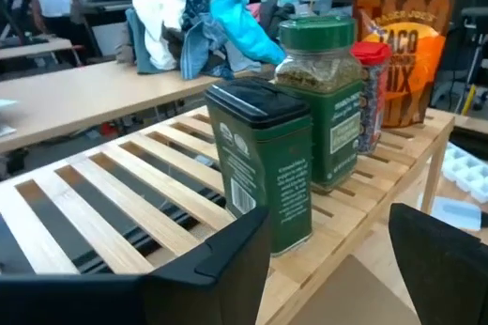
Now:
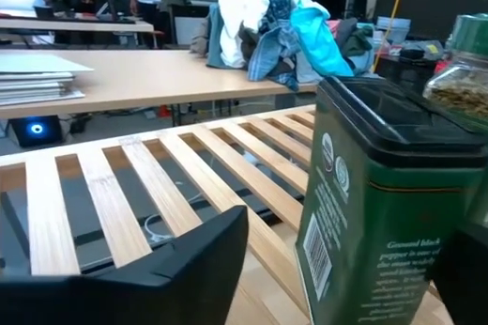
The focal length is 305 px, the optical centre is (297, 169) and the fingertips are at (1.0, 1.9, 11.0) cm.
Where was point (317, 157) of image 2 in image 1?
[220, 140]
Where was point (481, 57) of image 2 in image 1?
[297, 51]
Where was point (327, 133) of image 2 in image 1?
[222, 122]
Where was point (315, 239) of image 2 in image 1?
[239, 192]
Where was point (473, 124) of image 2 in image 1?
[301, 92]
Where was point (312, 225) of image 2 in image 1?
[234, 185]
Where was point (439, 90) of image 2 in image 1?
[281, 74]
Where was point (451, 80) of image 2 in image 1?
[286, 66]
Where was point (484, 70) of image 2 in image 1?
[301, 58]
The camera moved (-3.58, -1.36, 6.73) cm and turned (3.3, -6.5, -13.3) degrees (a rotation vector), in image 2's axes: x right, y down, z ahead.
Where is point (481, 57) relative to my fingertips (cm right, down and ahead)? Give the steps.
Same point in image 1: (297, 51)
Lens distortion: small
Without the rotation = (297, 51) rotated by (-3.3, 6.5, 13.3) degrees = (356, 77)
Shift in x = 356 − 481 = -125 px
Pixels from centre = 356 − 297 = 59 px
Depth = (focal length × move right − pixels from centre × move ahead) / shift = (305 × (-3.58) − 59 × 6.73) / (-125) = (-1091.9 − 397.07) / (-125) = -1488.97 / (-125) = 11.9 cm
Right of the camera = (x − centre x) × depth / focal length = (481 − 297) × 11.9 / 305 = 7.2 cm
Down from the camera = (y − centre y) × depth / focal length = (57 − 169) × 11.9 / 305 = -4.4 cm
Offset = (right, down, depth) − fingertips = (7.2, -4.4, 11.9) − (1.0, 1.9, 11.0) = (6.2, -6.3, 0.9) cm
If I closed now, would that point be between the fingertips? no
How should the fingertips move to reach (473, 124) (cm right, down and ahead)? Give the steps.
Same point in image 1: (301, 92)
Lens distortion: small
Without the rotation = (301, 92) rotated by (-3.3, 6.5, 13.3) degrees = (351, 117)
Shift in x = 351 − 473 = -122 px
Pixels from centre = 351 − 297 = 54 px
Depth = (focal length × move right − pixels from centre × move ahead) / shift = (305 × (-3.58) − 54 × 6.73) / (-122) = (-1091.9 − 363.42) / (-122) = -1455.32 / (-122) = 11.9 cm
Right of the camera = (x − centre x) × depth / focal length = (473 − 297) × 11.9 / 305 = 6.9 cm
Down from the camera = (y − centre y) × depth / focal length = (124 − 169) × 11.9 / 305 = -1.8 cm
Offset = (right, down, depth) − fingertips = (6.9, -1.8, 11.9) − (1.0, 1.9, 11.0) = (5.9, -3.7, 0.9) cm
If I closed now, would that point be between the fingertips? no
